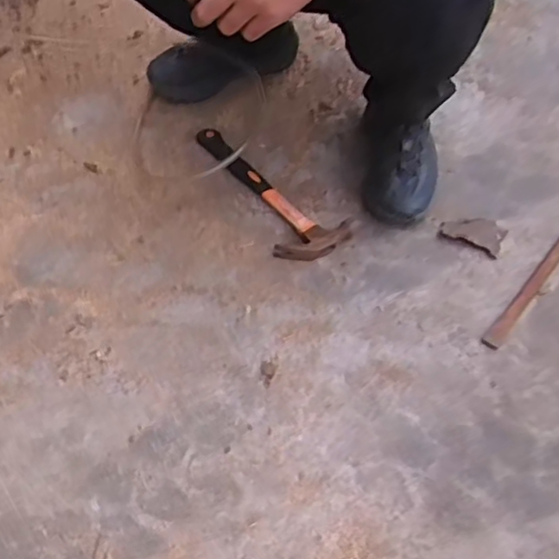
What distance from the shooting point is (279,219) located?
994mm

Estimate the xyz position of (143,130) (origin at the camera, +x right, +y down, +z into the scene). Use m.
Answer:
(-0.246, -0.265, 1.105)

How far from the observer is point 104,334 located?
871 millimetres

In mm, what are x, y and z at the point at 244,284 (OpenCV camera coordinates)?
(-55, 10, 934)

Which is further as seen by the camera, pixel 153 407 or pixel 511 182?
pixel 511 182

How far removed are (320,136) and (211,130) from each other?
0.19 meters

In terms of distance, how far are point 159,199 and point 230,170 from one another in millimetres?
128

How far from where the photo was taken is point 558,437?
830 mm

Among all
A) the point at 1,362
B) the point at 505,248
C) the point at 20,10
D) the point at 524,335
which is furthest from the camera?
the point at 20,10

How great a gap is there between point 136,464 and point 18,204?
50.5 centimetres

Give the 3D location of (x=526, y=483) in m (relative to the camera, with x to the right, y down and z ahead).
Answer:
(0.314, 0.263, 0.793)

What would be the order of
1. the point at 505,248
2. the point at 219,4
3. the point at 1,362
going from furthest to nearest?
the point at 505,248 → the point at 1,362 → the point at 219,4

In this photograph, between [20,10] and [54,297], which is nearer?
[54,297]

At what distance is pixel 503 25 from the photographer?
51.45 inches

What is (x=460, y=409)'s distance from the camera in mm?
847

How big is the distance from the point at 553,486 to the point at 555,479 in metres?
0.01

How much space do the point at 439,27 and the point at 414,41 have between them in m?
0.03

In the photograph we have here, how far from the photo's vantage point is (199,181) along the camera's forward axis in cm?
104.0

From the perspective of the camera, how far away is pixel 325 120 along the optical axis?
1.14m

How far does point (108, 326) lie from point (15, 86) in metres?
0.58

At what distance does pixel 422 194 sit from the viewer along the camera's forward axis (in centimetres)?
98.3

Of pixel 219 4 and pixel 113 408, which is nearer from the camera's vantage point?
pixel 219 4

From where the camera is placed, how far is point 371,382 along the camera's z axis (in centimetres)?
85.3
